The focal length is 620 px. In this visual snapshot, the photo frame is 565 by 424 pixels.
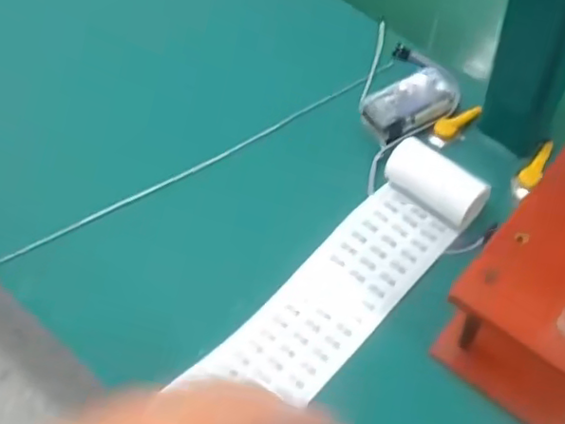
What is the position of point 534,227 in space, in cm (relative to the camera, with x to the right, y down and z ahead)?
(13.1, 0.8, 30.7)

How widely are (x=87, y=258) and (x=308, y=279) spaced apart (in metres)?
0.17

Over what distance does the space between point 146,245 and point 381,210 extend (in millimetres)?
194

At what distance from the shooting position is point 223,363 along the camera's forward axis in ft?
1.26

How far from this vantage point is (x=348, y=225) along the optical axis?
0.42 meters

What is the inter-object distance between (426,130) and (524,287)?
0.656ft

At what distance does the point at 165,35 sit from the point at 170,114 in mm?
114

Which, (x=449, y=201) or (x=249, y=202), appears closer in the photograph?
(x=449, y=201)

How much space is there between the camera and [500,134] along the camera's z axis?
0.44m

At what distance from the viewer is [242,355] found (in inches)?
15.21

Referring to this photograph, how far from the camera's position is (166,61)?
99.8 cm

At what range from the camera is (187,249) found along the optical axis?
0.53m

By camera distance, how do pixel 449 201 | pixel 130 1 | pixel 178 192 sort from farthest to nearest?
pixel 130 1 → pixel 178 192 → pixel 449 201

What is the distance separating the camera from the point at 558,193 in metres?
0.32

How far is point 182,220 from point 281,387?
19.8 cm

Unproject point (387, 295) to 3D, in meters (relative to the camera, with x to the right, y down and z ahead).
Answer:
(0.069, 0.054, 0.393)

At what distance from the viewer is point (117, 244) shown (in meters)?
0.50

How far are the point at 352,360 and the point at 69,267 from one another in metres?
0.22

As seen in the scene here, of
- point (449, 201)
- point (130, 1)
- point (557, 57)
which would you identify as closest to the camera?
point (557, 57)

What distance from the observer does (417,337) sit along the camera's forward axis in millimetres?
368

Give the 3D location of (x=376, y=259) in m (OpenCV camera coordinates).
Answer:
(0.063, 0.031, 0.406)

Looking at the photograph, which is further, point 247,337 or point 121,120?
point 121,120

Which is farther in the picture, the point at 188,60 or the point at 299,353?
the point at 188,60
